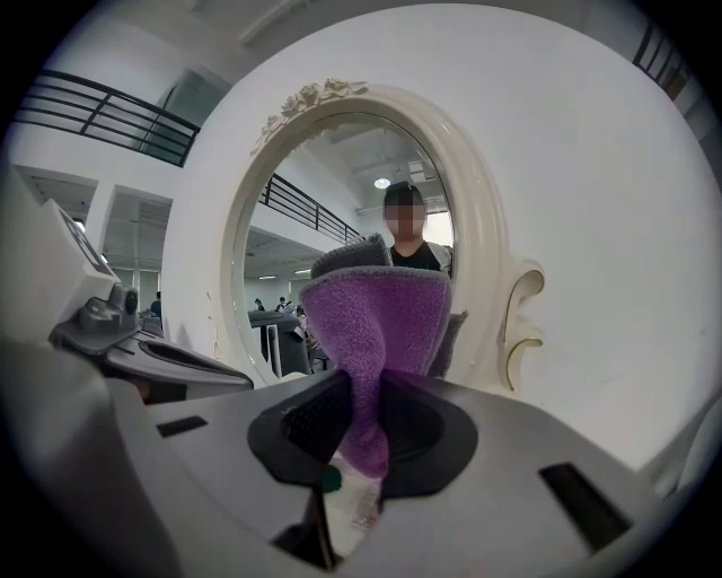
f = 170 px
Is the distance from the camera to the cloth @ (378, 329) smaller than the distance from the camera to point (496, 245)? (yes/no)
yes
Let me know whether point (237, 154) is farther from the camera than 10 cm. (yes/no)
yes
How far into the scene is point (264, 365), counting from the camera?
32.0 cm, roughly.
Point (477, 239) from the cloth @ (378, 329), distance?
Looks like 12.6 cm.
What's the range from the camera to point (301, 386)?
It's about 7.3 cm away.
